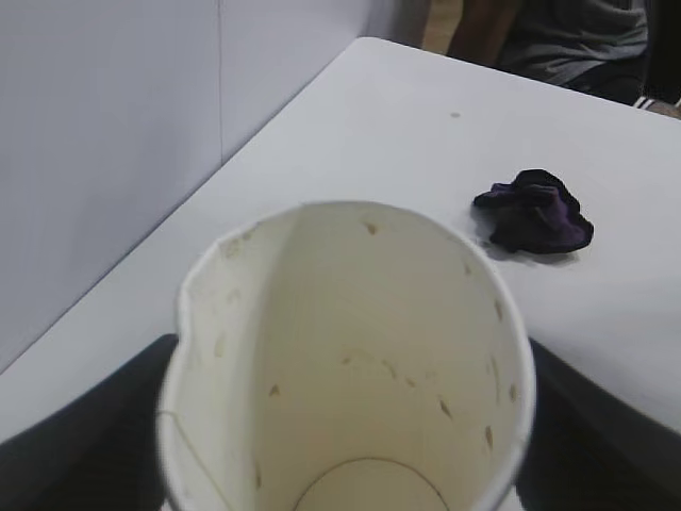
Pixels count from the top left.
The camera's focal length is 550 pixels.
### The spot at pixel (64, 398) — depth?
Depth: 35 centimeters.

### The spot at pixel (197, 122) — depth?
Depth: 46 centimeters.

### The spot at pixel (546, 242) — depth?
Depth: 48 centimeters.

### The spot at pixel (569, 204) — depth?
Depth: 48 centimeters.

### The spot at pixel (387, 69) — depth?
Depth: 71 centimeters.

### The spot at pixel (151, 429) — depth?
Depth: 10 centimeters.

